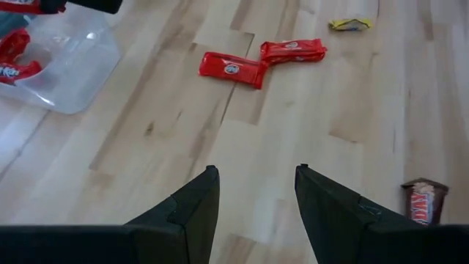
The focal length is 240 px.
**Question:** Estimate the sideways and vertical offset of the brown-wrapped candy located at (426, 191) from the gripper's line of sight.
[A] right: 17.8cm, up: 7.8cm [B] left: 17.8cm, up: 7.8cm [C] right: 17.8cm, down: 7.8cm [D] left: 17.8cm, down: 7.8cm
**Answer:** [C] right: 17.8cm, down: 7.8cm

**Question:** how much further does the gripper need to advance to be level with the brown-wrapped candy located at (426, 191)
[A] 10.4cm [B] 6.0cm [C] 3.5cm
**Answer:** [A] 10.4cm

